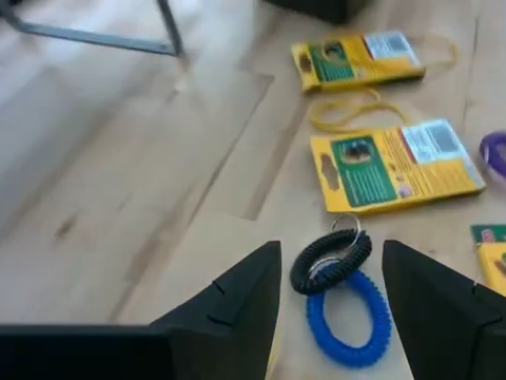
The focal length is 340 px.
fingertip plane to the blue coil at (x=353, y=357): 4.2 cm.
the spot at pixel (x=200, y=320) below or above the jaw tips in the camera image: Below.
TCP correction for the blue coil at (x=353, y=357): Right by 1.6 cm, then down by 8.7 cm.
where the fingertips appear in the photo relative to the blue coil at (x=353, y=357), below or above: Above.
